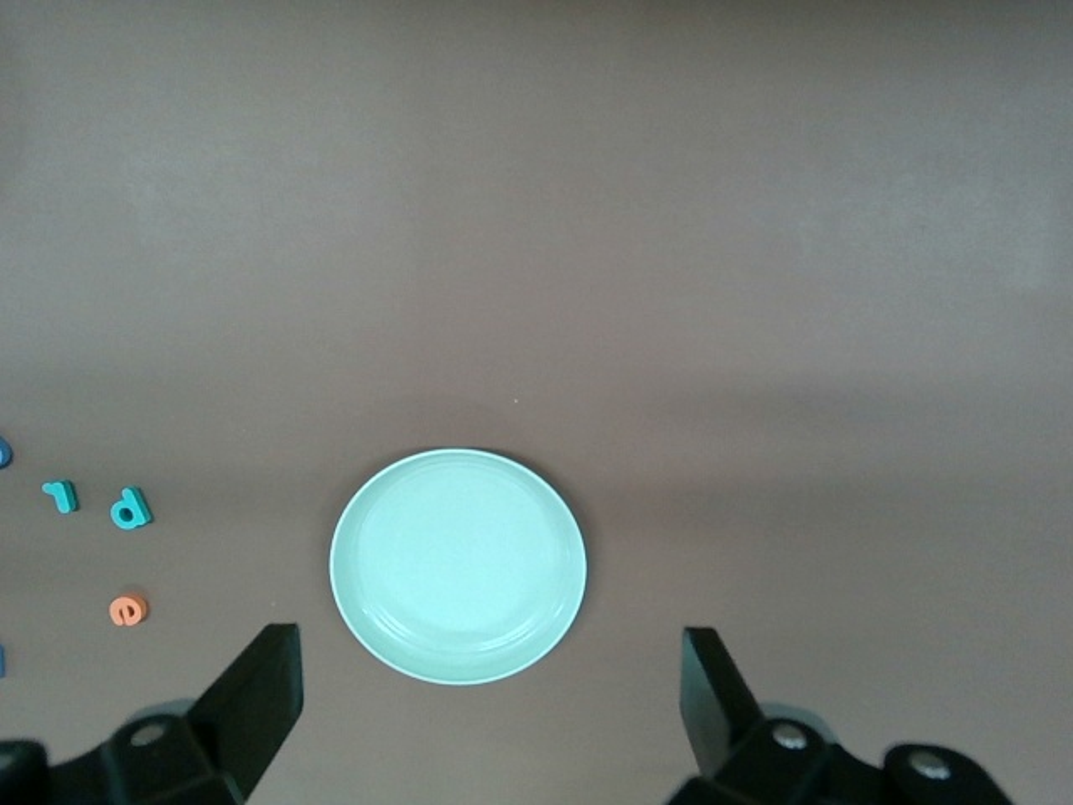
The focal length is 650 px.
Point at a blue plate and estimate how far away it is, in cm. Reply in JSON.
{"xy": [456, 562], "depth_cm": 52.4}
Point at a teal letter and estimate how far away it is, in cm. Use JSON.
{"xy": [131, 512], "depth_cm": 51.0}
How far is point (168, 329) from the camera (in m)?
0.486
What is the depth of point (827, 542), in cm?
52.7
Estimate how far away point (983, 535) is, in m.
0.528
